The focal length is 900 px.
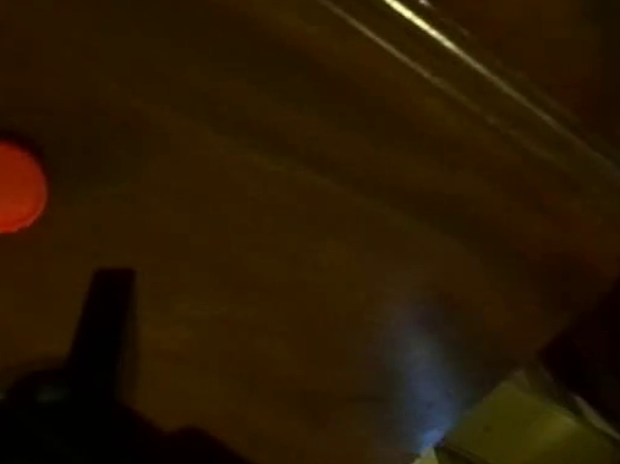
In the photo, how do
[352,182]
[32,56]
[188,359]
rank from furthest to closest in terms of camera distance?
[188,359]
[352,182]
[32,56]

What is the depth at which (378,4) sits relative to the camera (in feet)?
0.88

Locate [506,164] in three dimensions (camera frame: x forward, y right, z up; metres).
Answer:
(0.298, 0.063, 0.022)

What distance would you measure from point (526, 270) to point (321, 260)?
7.2 centimetres

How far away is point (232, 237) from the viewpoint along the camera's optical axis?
0.974 feet

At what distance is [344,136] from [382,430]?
131mm

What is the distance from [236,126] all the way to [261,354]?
0.09 m

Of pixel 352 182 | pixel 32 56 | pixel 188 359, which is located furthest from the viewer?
pixel 188 359

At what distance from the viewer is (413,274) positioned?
316mm

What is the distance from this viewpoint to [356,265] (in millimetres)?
310

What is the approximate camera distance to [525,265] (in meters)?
0.32

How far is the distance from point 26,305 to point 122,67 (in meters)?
0.10

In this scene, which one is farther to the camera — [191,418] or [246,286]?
[191,418]

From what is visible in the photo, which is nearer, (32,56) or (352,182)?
(32,56)

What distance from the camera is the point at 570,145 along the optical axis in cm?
30.3

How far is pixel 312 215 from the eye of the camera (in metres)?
0.30

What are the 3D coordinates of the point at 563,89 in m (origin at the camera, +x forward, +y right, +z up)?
(0.298, 0.081, 0.046)

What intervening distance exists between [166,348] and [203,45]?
11.6 cm

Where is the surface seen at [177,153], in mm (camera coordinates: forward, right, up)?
(277, -41, 25)

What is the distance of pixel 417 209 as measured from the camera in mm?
302

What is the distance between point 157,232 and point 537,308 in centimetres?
13.8

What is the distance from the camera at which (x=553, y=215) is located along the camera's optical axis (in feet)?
1.02

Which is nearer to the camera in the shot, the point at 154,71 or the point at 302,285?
the point at 154,71
